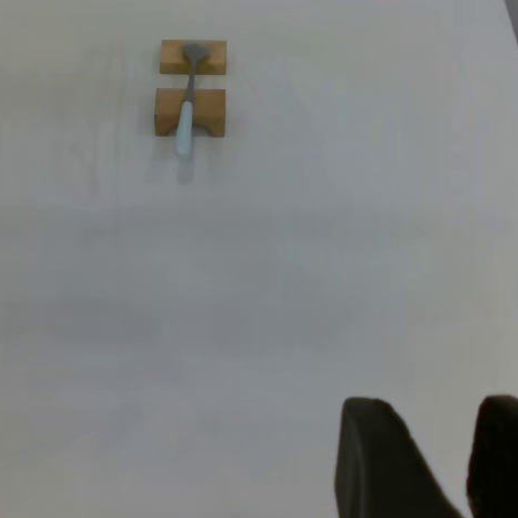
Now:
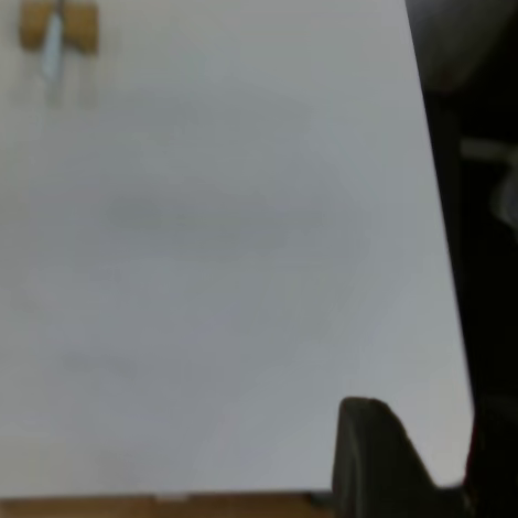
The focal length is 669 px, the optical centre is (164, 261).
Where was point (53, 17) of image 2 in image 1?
[185, 103]
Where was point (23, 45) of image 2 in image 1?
[157, 132]
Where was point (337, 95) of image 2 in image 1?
[468, 164]
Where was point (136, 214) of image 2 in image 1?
[264, 281]
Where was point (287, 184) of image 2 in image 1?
[419, 251]
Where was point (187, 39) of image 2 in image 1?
[311, 119]
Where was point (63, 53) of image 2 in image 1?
[193, 136]
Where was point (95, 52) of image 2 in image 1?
[223, 135]
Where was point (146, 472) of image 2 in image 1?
out of view
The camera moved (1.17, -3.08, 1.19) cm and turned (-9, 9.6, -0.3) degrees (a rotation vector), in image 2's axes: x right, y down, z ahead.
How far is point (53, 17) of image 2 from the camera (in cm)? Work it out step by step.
In image 1: (185, 103)
Lens distortion: small
With the camera's turn undone = (185, 103) rotated by (9, -9.6, 0.3) degrees = (71, -16)
Parallax in y = -16 - 17 = -33 px
Pixels from centre = -16 - 261 = -277 px
Depth = (focal length * move down - pixels from centre * move ahead) / parallax = (669 * (-3.08) - (-277) * 1.19) / (-33) = (-2060.52 - (-329.63)) / (-33) = -1730.89 / (-33) = 52.5 cm
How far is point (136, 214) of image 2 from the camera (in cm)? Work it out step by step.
In image 1: (264, 281)
Lens distortion: small
With the camera's turn undone = (264, 281) rotated by (9, -9.6, 0.3) degrees = (151, 176)
Parallax in y = 176 - 214 = -38 px
Pixels from centre = 176 - 261 = -85 px
Depth = (focal length * move down - pixels from centre * move ahead) / parallax = (669 * (-3.08) - (-85) * 1.19) / (-38) = (-2060.52 - (-101.15)) / (-38) = -1959.37 / (-38) = 51.6 cm
